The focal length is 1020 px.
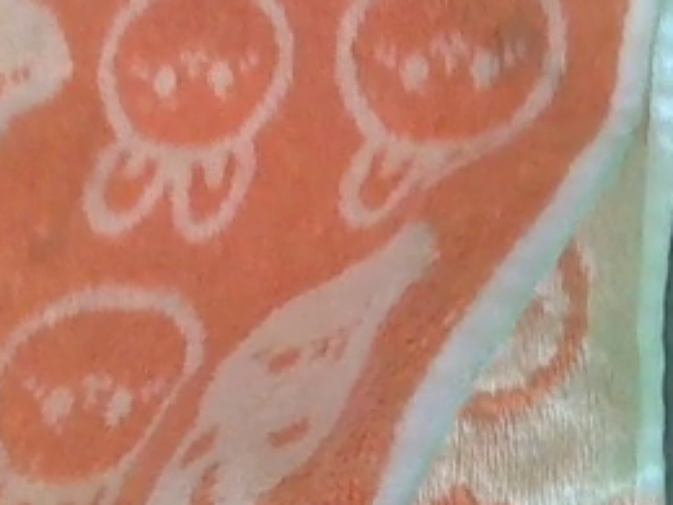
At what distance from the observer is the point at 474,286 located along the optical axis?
6.32 inches

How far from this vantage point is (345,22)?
0.208m

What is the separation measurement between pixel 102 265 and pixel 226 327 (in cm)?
3.5

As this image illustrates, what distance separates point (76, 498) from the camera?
184mm

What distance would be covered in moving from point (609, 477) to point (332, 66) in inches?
3.91

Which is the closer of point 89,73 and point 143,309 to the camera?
point 143,309

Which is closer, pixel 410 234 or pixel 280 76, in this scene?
pixel 410 234

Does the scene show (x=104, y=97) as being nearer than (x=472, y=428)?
No

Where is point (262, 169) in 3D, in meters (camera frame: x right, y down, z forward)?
(-0.015, -0.017, 0.211)

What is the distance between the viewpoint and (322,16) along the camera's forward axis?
0.210m

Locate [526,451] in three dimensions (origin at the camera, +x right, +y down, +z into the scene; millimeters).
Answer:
(37, 39, 200)

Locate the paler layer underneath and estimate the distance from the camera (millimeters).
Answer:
(596,363), 199 millimeters

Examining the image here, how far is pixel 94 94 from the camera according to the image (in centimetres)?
22.6

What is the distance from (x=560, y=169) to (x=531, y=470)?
0.199 ft

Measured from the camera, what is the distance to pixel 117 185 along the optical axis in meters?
0.220

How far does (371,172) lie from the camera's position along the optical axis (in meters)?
0.203

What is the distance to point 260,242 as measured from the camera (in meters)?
0.206

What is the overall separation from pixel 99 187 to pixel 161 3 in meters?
0.043
